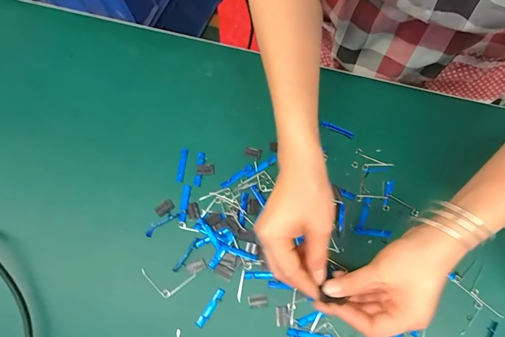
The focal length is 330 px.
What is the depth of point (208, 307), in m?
0.36
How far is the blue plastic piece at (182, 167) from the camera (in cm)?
41.4
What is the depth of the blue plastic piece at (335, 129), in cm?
43.1
